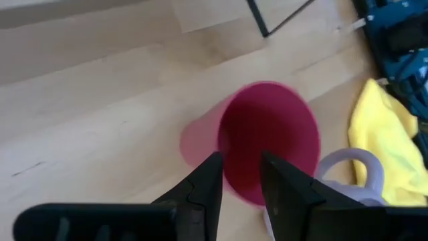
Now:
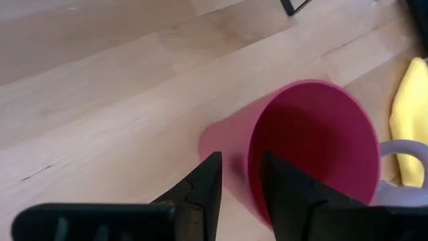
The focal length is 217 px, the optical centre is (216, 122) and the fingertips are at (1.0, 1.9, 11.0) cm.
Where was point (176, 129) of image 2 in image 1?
[160, 131]
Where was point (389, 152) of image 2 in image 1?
[343, 158]
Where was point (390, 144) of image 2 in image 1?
[346, 151]
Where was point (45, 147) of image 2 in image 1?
[37, 145]
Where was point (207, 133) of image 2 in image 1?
[187, 135]
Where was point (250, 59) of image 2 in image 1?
[228, 73]
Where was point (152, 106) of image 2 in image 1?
[138, 110]
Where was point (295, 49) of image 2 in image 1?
[269, 66]
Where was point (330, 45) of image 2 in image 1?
[300, 64]
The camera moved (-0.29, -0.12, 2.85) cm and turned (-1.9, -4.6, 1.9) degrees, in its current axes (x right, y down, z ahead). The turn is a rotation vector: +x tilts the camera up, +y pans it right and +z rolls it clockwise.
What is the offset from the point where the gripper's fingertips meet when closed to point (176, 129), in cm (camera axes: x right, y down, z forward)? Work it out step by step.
Match in image 1: (160, 131)
Lens distortion: small
With the camera's turn undone = (160, 131) rotated by (1.9, 4.6, -1.9) degrees = (178, 125)
Disparity in y = 125 - 129 = -4 px, too small to triangulate
Depth by eye ≈ 21.4 cm
Right of the camera = (x - centre x) × depth / focal length = (176 - 216) × 21.4 / 217 = -3.9 cm
Down from the camera = (y - centre y) × depth / focal length = (129 - 122) × 21.4 / 217 = 0.7 cm
Offset = (right, down, depth) - fingertips = (-3.9, 0.7, 21.4) - (1.0, 1.9, 11.0) = (-4.9, -1.2, 10.4) cm
Between the fingers? no
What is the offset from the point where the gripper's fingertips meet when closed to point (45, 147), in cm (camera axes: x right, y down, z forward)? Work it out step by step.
Match in image 1: (37, 145)
Lens distortion: small
With the camera's turn undone = (37, 145) rotated by (1.9, 4.6, -1.9) degrees = (66, 142)
Disparity in x = 66 - 45 = 21 px
Pixels from centre = 66 - 216 = -150 px
Depth = (focal length × move right - pixels from centre × move ahead) / disparity = (217 × (-0.29) - (-150) × 2.85) / 21 = (-62.93 - (-427.5)) / 21 = 364.57 / 21 = 17.4 cm
Right of the camera ≈ -13.9 cm
Down from the camera ≈ 2.0 cm
Offset = (right, down, depth) - fingertips = (-13.9, 2.0, 17.4) - (1.0, 1.9, 11.0) = (-14.9, 0.1, 6.4) cm
Between the fingers? no
